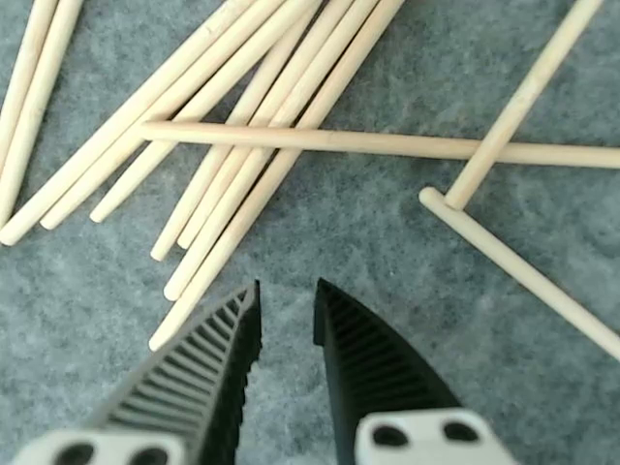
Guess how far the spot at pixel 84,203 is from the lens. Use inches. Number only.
5.4
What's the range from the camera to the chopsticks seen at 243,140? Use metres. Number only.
0.125
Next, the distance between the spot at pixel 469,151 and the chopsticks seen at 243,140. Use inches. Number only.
2.5
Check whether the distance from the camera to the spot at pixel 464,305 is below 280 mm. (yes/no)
Yes
